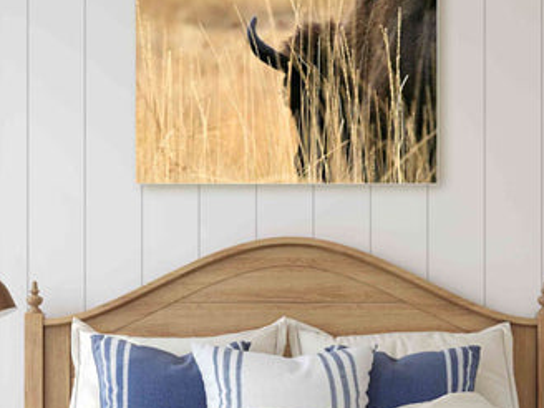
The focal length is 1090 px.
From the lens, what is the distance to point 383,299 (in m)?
4.10

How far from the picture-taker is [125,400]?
362 centimetres

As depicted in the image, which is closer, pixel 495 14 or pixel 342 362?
pixel 342 362

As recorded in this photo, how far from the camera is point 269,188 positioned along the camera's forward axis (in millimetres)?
4207

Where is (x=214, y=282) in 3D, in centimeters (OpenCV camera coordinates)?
(-22, 30, 411)

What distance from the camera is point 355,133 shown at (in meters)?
4.18

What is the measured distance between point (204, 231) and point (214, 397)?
862 millimetres

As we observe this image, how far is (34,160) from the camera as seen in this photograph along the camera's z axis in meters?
4.21

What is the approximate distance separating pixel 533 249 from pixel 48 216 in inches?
73.6

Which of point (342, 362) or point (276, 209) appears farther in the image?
point (276, 209)

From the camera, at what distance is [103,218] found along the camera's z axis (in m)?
4.20

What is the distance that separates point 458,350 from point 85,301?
145 centimetres

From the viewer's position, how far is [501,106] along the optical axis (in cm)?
419

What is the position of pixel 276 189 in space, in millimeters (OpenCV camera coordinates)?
(16, -54, 4202)

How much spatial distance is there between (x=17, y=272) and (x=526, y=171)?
200 centimetres

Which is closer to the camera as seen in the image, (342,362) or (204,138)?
(342,362)

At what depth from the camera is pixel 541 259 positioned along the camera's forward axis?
4.17 m

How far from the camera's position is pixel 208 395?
356 cm

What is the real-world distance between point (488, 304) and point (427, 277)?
10.1 inches

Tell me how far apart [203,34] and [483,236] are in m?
1.33

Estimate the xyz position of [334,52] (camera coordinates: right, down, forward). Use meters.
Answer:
(0.24, -0.58, 4.20)
